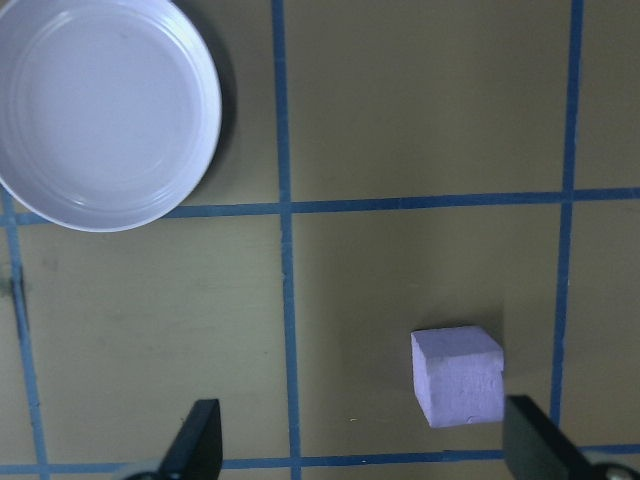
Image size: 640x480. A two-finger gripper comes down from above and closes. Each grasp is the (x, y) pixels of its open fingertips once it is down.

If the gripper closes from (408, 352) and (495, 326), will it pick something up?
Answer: Yes

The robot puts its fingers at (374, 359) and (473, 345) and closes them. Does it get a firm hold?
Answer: No

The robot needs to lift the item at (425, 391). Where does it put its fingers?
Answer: [[400, 355], [507, 351]]

